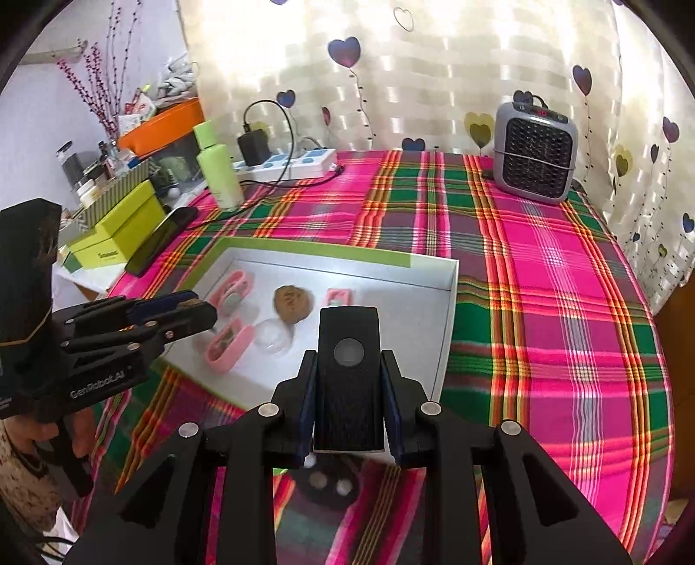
Input: If this photo were flipped top-to-bottom, would the round button @ column 348, row 352 be to the left or right of the pink clip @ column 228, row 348?
Options: right | left
Output: right
Input: If the pink clip were pushed toward the left edge of the photo, would it get horizontally farther from the round button @ column 348, row 352?
Options: yes | no
Output: yes
Input: Is it a mistake to think the pink clip is smaller in real life than the round button @ column 348, row 352?
Options: yes | no
Output: yes
